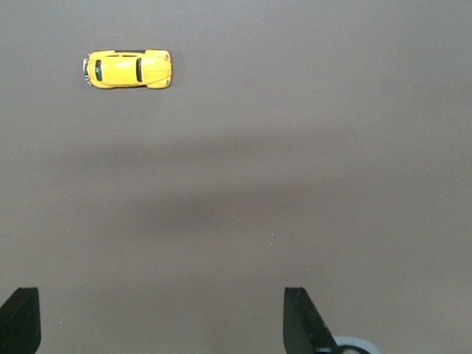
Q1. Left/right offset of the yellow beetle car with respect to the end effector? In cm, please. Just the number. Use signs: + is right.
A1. -8.8

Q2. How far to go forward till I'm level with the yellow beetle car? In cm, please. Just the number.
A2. 35.0

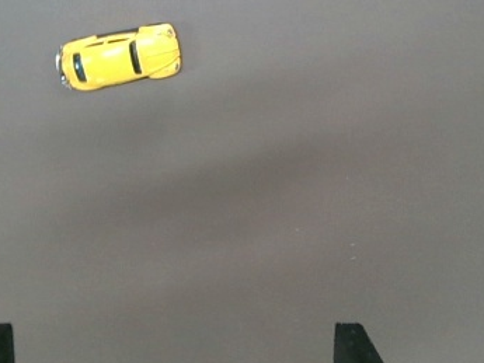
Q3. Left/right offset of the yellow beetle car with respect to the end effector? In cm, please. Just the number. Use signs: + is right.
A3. -8.6

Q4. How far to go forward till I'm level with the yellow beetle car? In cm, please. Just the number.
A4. 31.2

